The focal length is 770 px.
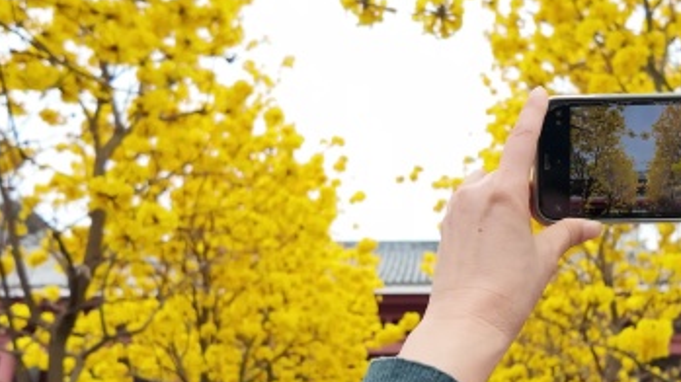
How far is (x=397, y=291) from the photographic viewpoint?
15827 millimetres

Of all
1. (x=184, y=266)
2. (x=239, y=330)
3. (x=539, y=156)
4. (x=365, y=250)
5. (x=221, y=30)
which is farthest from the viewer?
(x=365, y=250)

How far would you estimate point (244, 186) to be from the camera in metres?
7.12

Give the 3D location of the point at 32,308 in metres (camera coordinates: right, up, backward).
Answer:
(-2.08, -0.81, -5.41)

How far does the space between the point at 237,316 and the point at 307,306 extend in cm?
75

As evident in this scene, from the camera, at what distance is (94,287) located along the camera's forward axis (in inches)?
242

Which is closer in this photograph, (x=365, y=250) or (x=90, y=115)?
(x=90, y=115)

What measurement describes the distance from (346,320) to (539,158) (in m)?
7.95

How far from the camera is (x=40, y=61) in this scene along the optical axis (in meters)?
3.96

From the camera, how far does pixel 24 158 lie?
16.0 feet

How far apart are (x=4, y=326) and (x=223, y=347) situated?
2.64 m

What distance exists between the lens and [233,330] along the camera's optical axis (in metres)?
7.93

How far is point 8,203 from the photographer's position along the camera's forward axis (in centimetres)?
526

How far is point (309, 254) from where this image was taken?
7.94 m

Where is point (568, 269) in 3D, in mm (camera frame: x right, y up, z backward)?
(2271, -785, -7426)

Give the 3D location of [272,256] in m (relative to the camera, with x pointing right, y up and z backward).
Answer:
(-0.66, -0.66, -7.68)

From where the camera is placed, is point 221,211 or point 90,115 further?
point 221,211

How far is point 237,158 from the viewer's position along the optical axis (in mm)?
6300

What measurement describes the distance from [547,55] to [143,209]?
254 cm

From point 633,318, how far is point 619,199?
638cm

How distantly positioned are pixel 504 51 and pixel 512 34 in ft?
0.40

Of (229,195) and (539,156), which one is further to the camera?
(229,195)

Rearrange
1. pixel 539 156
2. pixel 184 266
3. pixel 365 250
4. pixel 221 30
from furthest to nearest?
pixel 365 250
pixel 184 266
pixel 221 30
pixel 539 156
